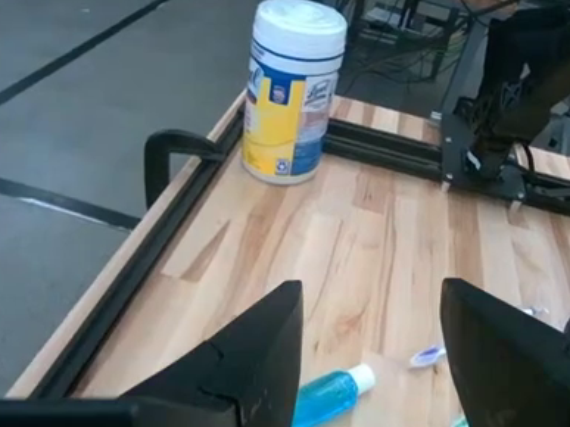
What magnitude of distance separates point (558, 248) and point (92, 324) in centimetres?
56.9

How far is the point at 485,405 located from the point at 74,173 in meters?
2.03

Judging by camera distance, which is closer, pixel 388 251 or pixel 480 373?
pixel 480 373

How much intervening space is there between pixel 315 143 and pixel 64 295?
116.7 cm

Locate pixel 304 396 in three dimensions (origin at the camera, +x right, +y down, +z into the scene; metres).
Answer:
(0.017, 0.152, 0.398)

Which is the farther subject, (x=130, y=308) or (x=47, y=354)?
(x=130, y=308)

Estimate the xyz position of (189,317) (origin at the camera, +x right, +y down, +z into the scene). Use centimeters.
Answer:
(-9.0, 9.9, 47.0)

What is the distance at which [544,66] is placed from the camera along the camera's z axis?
505 millimetres

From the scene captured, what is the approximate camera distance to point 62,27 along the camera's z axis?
2836 millimetres

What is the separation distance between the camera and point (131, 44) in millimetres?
2785

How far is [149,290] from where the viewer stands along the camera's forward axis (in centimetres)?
48.9

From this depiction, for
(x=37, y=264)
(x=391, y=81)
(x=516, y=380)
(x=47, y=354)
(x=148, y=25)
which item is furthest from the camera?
(x=148, y=25)

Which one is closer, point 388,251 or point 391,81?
point 388,251

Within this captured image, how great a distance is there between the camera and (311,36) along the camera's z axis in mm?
512

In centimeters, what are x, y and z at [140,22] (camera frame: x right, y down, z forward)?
(-87.9, -117.7, 302.0)

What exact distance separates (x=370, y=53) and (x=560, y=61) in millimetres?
2284

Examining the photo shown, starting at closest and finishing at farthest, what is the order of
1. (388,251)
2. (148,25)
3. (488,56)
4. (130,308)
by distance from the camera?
(130,308)
(388,251)
(488,56)
(148,25)

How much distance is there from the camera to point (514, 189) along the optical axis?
0.66m

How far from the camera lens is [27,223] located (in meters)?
1.69

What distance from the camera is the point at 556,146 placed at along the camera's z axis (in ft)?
7.70

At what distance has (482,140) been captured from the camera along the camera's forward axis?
64.9cm

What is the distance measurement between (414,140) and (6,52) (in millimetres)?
2508

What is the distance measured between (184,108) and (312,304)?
6.640 ft
